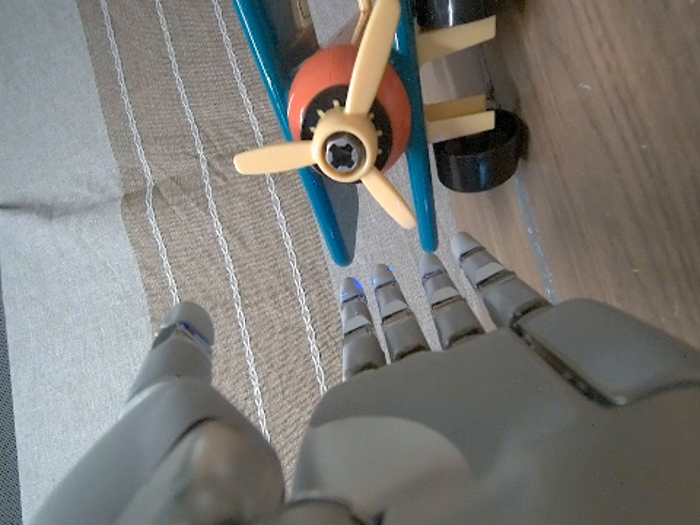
I need to know: is pixel [566, 293] nearer the camera than pixel [236, 277] is? Yes or no?

Yes.

the depth at pixel [10, 289]? Tell me briefly.

Pixel [10, 289] appears at a camera distance of 62.4 cm.

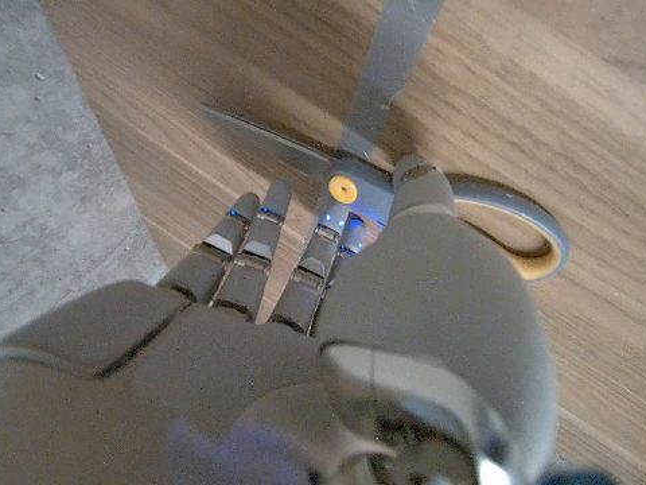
I need to know: is pixel [127, 86] nearer the camera than pixel [592, 117] is? Yes or no?

No.

the depth at pixel [606, 61]? Tell me briefly.

Pixel [606, 61] appears at a camera distance of 9.2 cm.

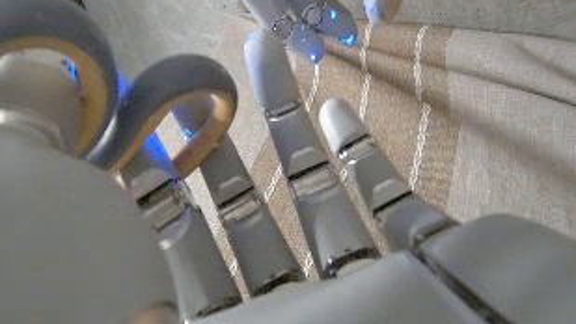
I need to know: is pixel [448, 185] nearer the camera than pixel [390, 82] is? Yes or no?

Yes.

the depth at pixel [189, 17]? Tell me briefly.

Pixel [189, 17] appears at a camera distance of 121.0 cm.

